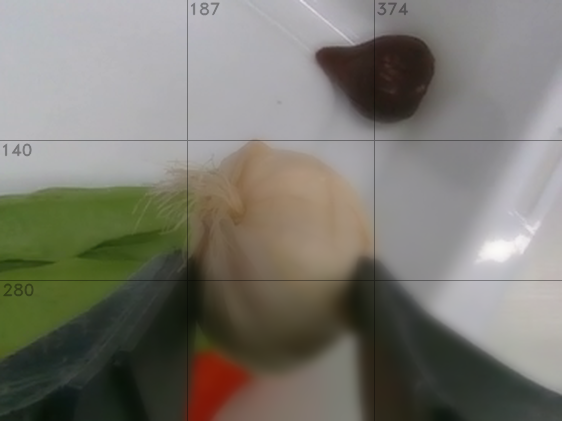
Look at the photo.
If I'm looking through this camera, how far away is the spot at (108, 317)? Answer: 0.104 m.
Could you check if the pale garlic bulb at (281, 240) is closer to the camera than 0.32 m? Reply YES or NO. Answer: YES.
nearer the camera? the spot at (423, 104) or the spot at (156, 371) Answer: The spot at (156, 371).
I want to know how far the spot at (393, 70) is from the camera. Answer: 0.347 m.
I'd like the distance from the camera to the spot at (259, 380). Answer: 0.330 m.
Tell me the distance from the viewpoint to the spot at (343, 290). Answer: 0.134 m.
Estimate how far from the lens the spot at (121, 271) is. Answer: 0.289 m.
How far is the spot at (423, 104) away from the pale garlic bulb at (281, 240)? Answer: 0.259 m.
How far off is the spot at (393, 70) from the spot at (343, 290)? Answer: 0.235 m.
